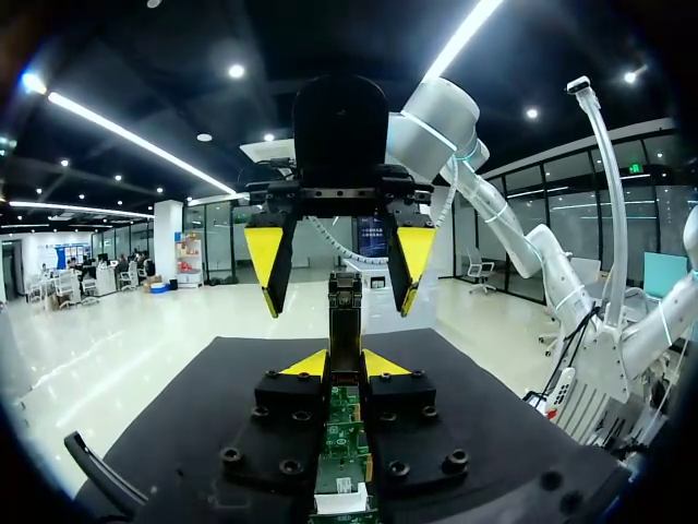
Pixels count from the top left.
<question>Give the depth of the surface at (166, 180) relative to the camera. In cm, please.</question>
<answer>The surface at (166, 180) sits 374.0 cm from the camera.</answer>
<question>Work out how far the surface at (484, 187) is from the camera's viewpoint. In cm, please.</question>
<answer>Relative to the camera, the surface at (484, 187) sits at a depth of 52.6 cm.</answer>
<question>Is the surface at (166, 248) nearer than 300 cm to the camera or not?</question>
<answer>no</answer>
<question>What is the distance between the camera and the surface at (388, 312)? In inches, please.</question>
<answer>In this image, the depth of the surface at (388, 312) is roughly 94.9 in.</answer>
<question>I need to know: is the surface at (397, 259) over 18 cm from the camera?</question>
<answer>no</answer>
